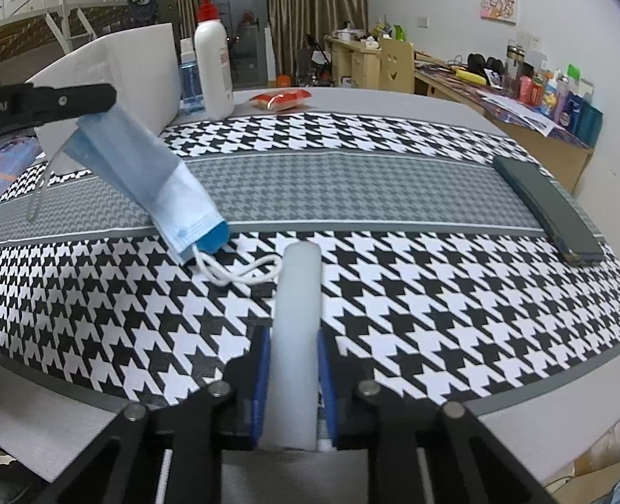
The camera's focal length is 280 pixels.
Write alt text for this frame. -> A gripper camera view of a table with a houndstooth-patterned cover, a face mask hanging on the left and a dark flat object on the right.
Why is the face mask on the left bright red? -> It isn't red, the face mask is light blue.
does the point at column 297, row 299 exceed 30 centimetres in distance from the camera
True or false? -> false
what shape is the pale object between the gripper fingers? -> long and narrow with a rounded end
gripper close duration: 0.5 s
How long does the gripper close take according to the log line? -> The gripper close takes 0.5 s.
